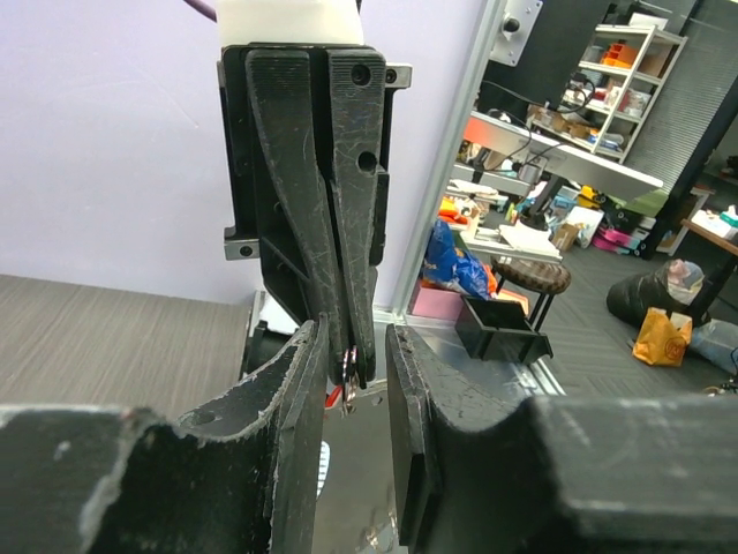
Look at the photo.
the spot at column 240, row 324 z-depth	80.9cm
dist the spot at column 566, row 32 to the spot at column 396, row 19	33.5cm
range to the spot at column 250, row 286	87.6cm
